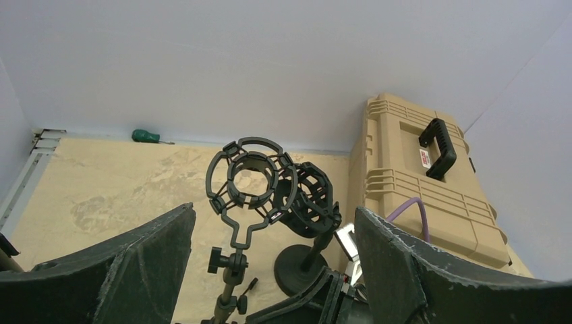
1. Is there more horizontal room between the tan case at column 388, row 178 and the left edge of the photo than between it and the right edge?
yes
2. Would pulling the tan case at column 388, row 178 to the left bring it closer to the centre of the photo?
yes
